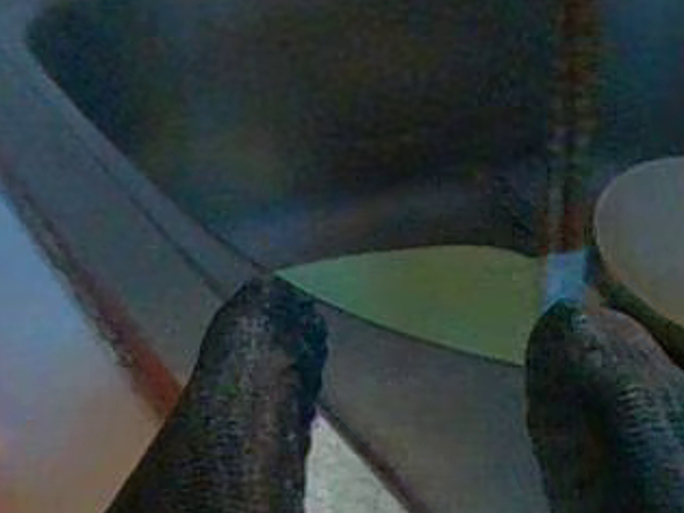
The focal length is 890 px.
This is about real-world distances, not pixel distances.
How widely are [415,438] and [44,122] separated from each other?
150mm

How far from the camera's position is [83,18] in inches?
14.74

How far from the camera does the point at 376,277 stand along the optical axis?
0.47 meters

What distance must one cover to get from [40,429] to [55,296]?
0.116 feet

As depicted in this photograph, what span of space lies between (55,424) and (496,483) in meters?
0.07

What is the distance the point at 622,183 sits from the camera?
510 mm

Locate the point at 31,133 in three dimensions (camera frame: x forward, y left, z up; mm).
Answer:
(234, 82, 32)

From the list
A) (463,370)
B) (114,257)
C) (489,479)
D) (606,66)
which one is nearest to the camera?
(489,479)

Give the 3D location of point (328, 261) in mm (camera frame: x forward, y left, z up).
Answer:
(485, 7, -4)

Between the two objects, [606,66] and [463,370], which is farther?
[606,66]

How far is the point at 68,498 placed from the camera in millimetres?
136

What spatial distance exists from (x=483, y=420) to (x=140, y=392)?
0.06 metres

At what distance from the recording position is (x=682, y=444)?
0.228ft

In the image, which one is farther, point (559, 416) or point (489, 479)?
point (489, 479)

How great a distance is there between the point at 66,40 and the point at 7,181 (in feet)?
0.55

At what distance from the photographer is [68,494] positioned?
0.14m

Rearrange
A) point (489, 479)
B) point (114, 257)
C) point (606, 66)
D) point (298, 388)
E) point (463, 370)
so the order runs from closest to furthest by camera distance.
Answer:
point (298, 388) → point (489, 479) → point (463, 370) → point (114, 257) → point (606, 66)

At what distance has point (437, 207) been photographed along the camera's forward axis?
1.799 feet

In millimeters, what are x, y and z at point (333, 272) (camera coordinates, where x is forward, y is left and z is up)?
(473, 4, -9)

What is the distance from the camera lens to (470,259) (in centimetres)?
49.6

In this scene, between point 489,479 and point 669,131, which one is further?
point 669,131

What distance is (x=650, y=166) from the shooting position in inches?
20.34

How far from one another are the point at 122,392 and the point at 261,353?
0.246 ft
